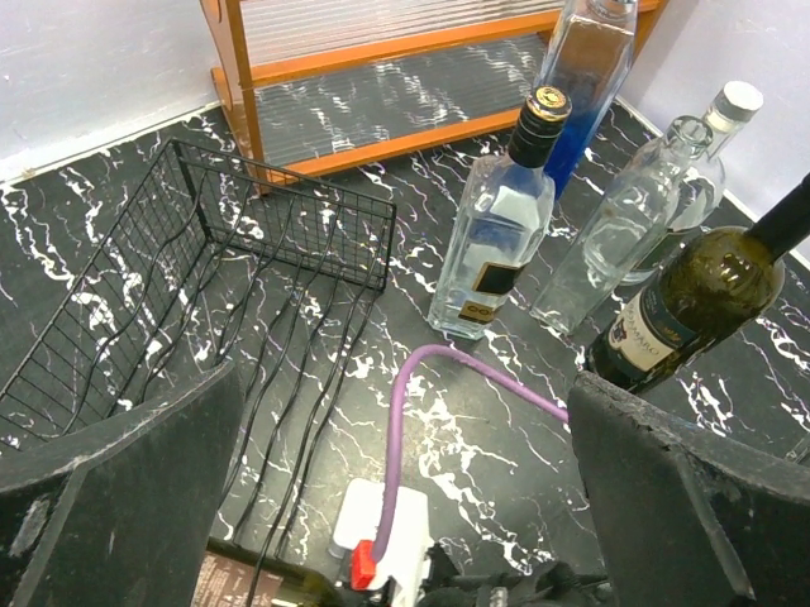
Relative to the gripper, is the wine bottle located at (x=291, y=584) on the left? Answer yes or no.
yes
How much more forward travel do the fingers need to be level with the brown label located at (x=224, y=581)? No need to be exact.
1 centimeter
How far does the arm still need to advance before the fingertips are even with the wine bottle located at (x=291, y=584)? No need to be exact.
1 centimeter
how much left or right till im lined up with the brown label located at (x=224, y=581)
No need to be exact.
left by 12 centimeters
